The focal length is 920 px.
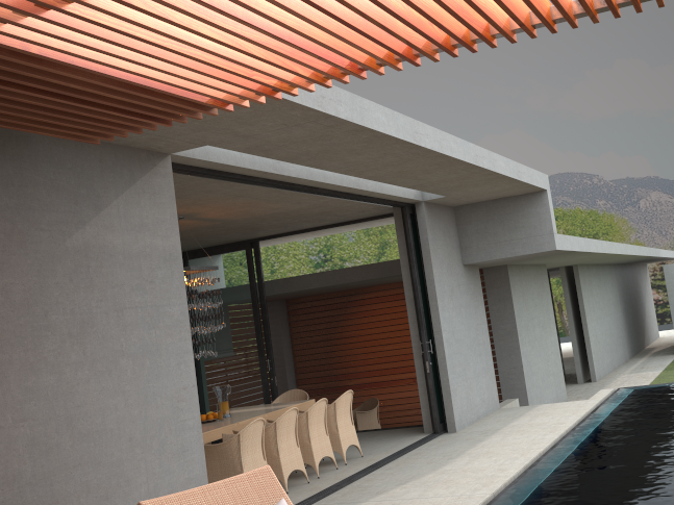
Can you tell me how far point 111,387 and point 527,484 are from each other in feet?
13.4

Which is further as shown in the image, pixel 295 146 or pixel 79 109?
pixel 295 146

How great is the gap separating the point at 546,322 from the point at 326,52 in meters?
15.0

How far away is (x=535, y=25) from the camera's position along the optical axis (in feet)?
15.5

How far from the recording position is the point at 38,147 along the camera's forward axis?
6.22 m

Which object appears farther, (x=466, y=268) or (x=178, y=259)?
(x=466, y=268)

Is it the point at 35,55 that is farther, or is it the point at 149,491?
the point at 149,491

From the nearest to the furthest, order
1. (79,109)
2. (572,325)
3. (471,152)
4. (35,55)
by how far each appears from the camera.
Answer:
(35,55) < (79,109) < (471,152) < (572,325)

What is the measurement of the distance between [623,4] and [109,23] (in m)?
2.51

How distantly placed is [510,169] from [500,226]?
7.60ft

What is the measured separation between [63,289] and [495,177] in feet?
21.9

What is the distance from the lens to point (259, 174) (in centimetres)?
910

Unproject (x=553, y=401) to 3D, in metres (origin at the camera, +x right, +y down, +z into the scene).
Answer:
(4.34, 2.98, 18.35)

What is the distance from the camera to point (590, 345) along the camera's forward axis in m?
23.0

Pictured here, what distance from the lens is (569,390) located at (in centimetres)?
2168

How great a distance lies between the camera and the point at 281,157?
8.37 metres

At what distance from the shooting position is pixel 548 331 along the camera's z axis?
18.9 m

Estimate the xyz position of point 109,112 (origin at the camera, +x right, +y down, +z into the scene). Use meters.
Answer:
(-1.29, -0.80, 5.30)

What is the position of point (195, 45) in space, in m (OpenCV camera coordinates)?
(-0.65, -0.96, 4.27)

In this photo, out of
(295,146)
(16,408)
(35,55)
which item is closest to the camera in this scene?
(35,55)

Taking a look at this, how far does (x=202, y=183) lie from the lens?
9.21 metres

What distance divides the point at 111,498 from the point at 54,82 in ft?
10.0

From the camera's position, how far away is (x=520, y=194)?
1384cm
